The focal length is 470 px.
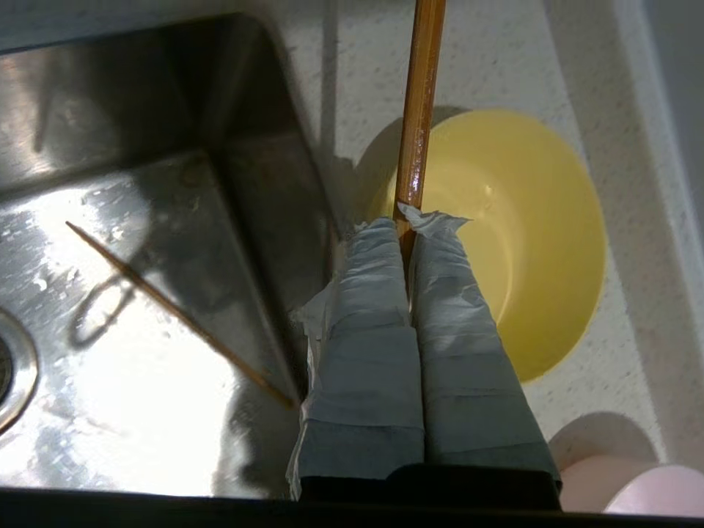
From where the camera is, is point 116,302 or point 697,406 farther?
point 116,302

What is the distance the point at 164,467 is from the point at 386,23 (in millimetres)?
378

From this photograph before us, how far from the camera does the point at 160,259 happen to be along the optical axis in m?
0.403

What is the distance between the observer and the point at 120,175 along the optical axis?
1.282 ft

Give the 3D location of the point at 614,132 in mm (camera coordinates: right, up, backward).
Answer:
(152, 76, -270)

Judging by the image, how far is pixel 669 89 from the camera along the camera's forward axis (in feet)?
0.889

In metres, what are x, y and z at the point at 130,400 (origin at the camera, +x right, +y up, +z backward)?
(-0.184, -0.114, -0.392)

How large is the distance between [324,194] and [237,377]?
24.4 cm

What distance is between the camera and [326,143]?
23.4 centimetres

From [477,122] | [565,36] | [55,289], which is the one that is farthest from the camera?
[55,289]

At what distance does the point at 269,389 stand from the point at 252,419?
0.030m

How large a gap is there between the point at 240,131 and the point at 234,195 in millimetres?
95

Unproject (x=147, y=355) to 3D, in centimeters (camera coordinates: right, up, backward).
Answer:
(-17.2, -7.7, -39.7)

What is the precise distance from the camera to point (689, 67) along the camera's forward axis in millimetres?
265

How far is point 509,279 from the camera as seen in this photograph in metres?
0.261

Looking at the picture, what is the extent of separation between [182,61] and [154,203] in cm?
16.6

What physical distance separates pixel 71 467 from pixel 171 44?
0.332 meters

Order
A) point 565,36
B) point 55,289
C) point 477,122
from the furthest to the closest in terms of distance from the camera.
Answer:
point 55,289 > point 565,36 > point 477,122

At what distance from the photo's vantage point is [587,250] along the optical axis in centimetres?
23.3

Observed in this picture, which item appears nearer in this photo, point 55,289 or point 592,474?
point 592,474

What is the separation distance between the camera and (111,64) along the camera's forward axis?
9.59 inches

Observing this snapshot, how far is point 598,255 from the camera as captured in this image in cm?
23.1

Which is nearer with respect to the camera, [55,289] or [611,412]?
[611,412]
